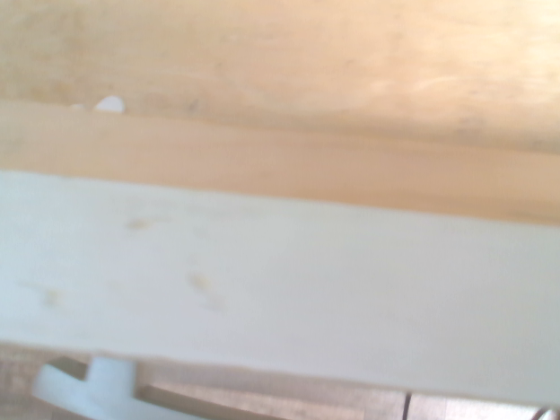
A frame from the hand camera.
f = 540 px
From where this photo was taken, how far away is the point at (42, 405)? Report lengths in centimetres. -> 88.4
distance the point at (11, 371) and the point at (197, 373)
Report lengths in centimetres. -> 30.6
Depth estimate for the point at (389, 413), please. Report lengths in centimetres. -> 85.7
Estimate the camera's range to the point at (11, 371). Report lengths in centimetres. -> 89.4
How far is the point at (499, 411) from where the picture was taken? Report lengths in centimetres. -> 85.0
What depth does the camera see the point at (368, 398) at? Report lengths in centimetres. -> 86.1
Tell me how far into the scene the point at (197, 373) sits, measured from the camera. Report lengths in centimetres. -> 87.7
